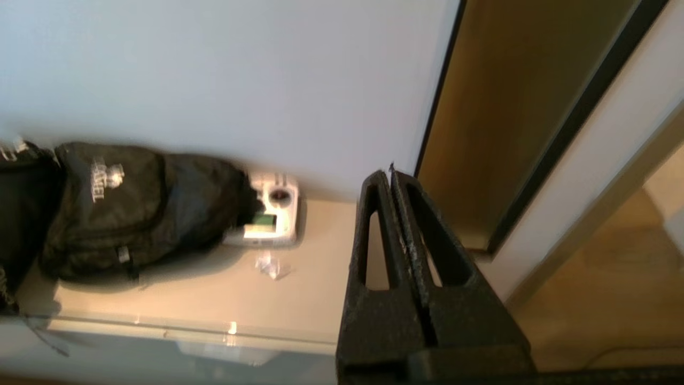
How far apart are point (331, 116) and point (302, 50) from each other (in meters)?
0.149

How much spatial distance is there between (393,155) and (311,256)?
0.971 feet

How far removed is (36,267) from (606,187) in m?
1.282

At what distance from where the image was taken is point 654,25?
0.532 m

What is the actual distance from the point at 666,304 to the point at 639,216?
53.0cm

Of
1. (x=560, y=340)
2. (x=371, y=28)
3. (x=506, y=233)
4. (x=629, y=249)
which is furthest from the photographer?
(x=629, y=249)

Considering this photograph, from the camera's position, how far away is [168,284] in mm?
725

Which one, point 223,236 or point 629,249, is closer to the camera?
point 223,236

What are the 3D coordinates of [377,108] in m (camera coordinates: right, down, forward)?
(0.065, -0.172, 0.694)

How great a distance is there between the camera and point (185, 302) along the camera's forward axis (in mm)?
701

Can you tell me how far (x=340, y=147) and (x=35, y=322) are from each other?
69.8cm

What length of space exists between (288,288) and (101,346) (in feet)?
1.369

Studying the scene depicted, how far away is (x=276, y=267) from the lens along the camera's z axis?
2.460 feet

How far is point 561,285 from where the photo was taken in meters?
1.704

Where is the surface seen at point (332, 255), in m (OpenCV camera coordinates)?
(-0.028, 0.141, 0.795)

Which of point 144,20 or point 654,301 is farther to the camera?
point 654,301

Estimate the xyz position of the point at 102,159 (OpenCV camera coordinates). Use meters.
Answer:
(-0.533, -0.078, 0.756)

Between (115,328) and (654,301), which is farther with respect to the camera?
(654,301)

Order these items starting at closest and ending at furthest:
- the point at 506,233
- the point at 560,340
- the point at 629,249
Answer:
1. the point at 506,233
2. the point at 560,340
3. the point at 629,249

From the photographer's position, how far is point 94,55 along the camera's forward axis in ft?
2.114

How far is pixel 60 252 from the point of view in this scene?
2.239 ft

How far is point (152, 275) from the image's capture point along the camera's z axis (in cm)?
73.5

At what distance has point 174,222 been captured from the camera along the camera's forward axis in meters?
0.724
